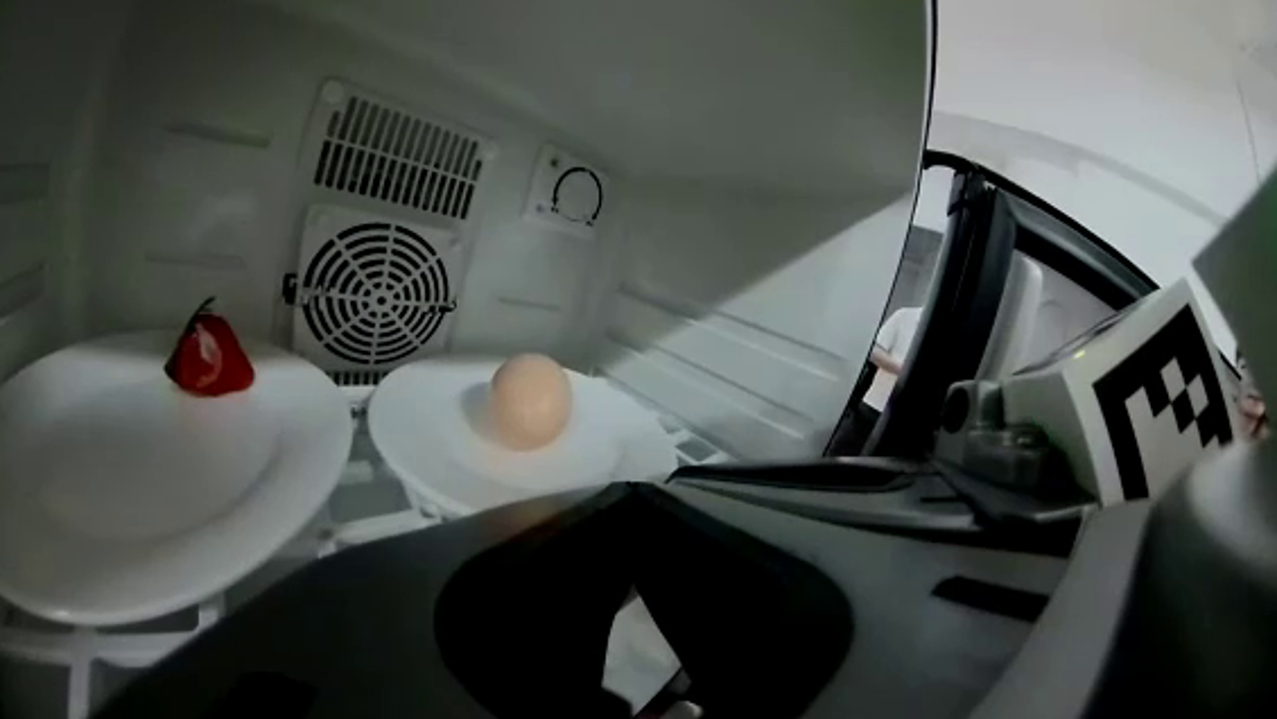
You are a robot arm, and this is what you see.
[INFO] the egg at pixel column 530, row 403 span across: 0.037 m.
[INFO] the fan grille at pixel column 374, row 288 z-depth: 0.154 m.
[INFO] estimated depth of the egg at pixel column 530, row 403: 0.142 m.
